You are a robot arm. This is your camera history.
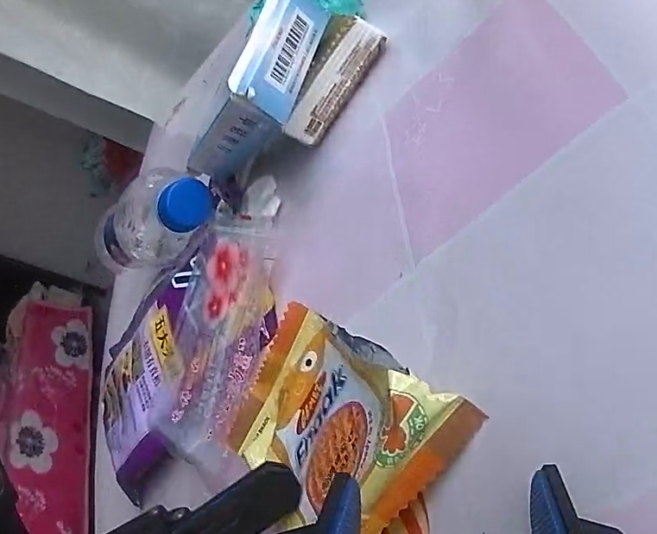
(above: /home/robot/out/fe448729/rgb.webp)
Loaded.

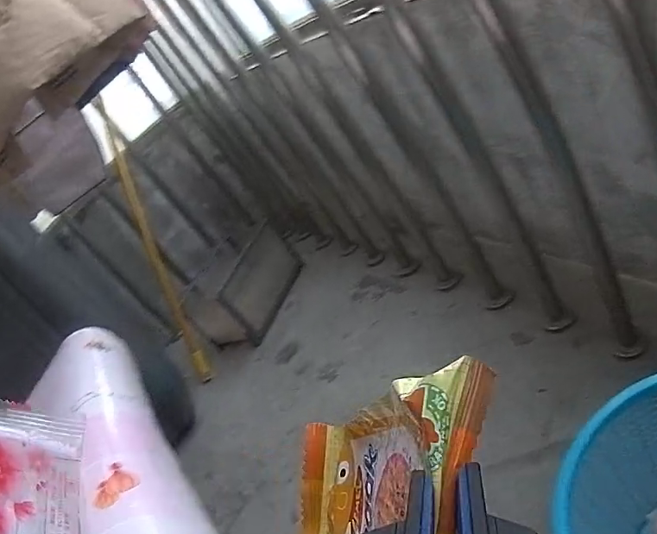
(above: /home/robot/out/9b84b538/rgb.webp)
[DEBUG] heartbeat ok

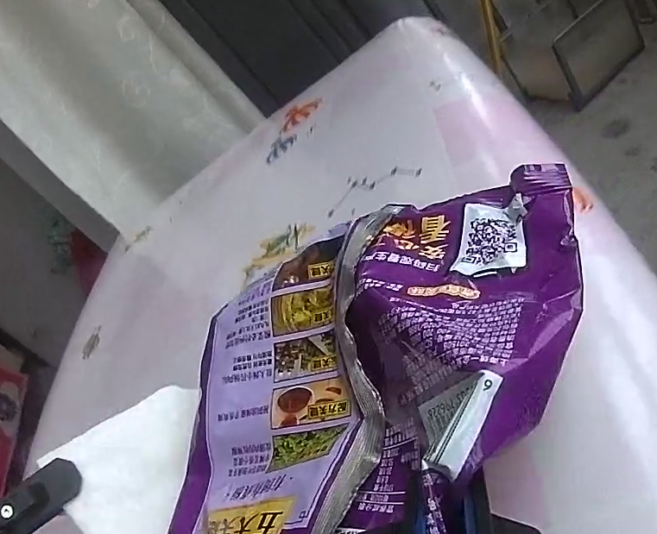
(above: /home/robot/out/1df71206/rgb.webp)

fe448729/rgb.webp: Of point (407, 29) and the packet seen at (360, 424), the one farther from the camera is point (407, 29).
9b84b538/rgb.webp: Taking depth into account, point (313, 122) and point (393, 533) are 103.9 cm apart.
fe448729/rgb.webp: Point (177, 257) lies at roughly 34.1 cm from the camera.
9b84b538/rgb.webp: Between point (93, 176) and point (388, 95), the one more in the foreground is point (388, 95).
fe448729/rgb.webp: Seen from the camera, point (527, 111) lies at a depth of 16.9 cm.
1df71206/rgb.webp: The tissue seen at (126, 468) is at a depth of 21.9 cm.
